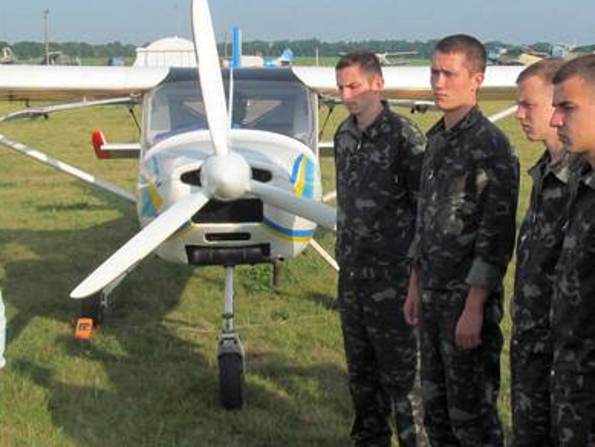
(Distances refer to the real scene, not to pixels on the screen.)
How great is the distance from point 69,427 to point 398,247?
2122 millimetres

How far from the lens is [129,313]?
7211 mm

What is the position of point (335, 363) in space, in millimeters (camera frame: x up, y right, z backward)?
(-903, 254, -5952)

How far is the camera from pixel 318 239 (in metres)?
9.57

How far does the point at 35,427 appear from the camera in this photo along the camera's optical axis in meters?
5.01

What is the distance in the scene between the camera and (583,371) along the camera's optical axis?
2590 millimetres

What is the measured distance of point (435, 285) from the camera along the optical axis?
11.7 ft

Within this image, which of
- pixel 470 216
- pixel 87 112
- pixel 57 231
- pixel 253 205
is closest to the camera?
pixel 470 216

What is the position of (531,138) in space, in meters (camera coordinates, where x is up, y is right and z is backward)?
(0.32, 0.90, -3.39)

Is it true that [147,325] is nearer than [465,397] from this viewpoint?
No

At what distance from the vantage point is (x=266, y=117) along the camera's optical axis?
6.69 metres

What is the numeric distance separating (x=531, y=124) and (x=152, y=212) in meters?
3.30

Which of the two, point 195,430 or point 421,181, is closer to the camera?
point 421,181

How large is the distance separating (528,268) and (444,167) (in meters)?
0.72

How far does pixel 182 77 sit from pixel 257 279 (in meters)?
2.02

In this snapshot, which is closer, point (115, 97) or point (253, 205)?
point (253, 205)

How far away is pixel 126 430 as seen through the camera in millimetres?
4952

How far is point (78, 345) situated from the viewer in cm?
646

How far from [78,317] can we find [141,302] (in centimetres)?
81

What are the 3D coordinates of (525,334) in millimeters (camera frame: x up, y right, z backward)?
(-363, 748, -2956)

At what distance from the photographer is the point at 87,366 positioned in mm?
6014

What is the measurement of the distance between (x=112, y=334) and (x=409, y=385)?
10.1 feet

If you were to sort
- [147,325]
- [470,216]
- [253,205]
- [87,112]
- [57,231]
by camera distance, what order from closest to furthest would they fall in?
[470,216] < [253,205] < [147,325] < [57,231] < [87,112]
